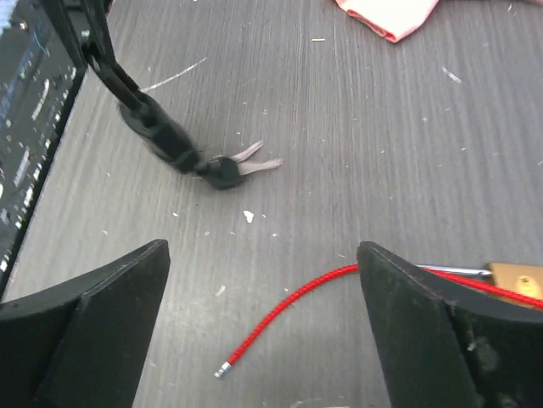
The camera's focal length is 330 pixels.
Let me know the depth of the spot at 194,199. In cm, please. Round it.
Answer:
about 29 cm
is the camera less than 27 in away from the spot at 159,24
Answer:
yes
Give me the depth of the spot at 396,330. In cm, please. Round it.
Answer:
about 10 cm
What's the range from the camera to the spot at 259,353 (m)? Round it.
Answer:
about 0.24 m
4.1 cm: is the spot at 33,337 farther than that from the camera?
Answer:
yes
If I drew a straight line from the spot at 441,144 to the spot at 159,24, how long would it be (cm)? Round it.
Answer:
about 32 cm
